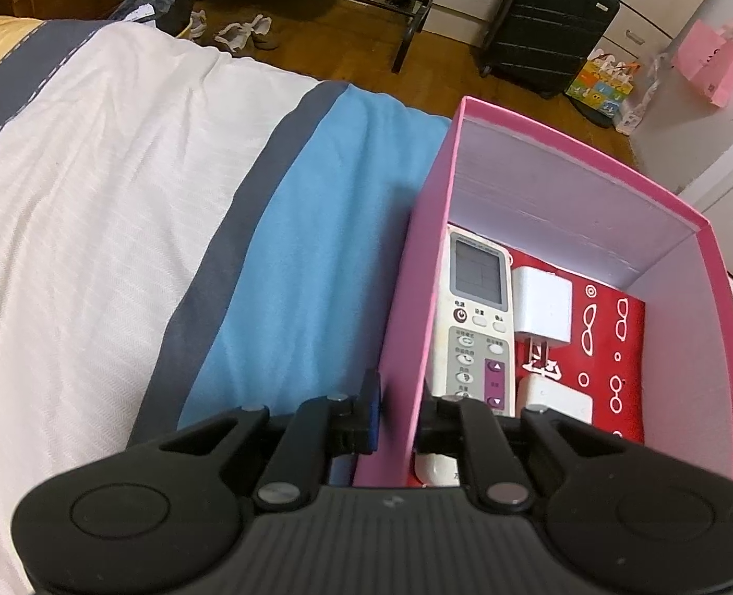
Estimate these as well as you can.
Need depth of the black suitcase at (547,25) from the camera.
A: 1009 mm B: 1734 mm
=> A: 1009 mm
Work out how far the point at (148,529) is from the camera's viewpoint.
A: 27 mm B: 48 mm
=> B: 48 mm
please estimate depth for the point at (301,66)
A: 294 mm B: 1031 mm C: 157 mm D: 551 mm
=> B: 1031 mm
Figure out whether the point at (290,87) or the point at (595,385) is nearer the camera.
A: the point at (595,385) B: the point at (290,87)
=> A: the point at (595,385)
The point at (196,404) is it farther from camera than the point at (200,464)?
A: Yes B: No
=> A: Yes
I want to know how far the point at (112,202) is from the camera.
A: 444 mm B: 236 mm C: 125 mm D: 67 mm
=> B: 236 mm
